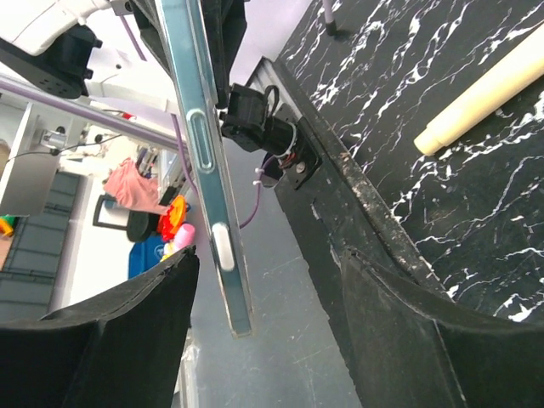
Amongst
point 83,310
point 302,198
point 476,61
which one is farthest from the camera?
point 302,198

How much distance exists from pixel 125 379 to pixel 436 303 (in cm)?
7.6

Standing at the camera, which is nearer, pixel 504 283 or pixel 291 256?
pixel 504 283

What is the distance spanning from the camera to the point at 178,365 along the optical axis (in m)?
0.116

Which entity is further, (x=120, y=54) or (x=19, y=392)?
(x=120, y=54)

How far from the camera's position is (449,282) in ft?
1.051

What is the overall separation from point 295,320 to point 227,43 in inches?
15.61

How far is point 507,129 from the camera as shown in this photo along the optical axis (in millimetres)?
312

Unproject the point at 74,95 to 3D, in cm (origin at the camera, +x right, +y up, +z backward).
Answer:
(-26.9, 15.2, -44.8)

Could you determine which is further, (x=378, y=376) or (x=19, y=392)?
(x=378, y=376)

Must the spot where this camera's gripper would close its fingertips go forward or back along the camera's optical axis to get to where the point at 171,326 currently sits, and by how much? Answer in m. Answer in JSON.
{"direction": "back", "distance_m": 0.043}

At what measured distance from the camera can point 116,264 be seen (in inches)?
96.66

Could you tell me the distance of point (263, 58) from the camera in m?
0.792

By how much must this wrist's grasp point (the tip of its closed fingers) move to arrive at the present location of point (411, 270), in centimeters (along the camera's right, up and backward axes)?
(15.2, -4.9, -21.0)

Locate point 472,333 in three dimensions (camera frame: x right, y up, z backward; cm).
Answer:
(3.1, -2.0, -5.1)

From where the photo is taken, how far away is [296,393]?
17.46 inches

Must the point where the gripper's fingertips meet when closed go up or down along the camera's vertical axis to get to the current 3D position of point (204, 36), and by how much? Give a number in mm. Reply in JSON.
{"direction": "up", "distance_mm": 73}

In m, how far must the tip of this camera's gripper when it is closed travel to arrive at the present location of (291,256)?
0.385

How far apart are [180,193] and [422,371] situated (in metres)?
1.047

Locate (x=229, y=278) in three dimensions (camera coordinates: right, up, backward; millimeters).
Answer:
(-17, -28, -129)

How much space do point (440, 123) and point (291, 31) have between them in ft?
1.688

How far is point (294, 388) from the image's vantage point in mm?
449

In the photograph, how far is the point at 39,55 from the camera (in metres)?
0.399

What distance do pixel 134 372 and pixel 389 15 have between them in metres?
0.555

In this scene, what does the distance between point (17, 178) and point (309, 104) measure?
768 mm

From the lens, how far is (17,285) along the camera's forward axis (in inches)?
79.24

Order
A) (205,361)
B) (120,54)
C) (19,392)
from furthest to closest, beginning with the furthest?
1. (205,361)
2. (120,54)
3. (19,392)
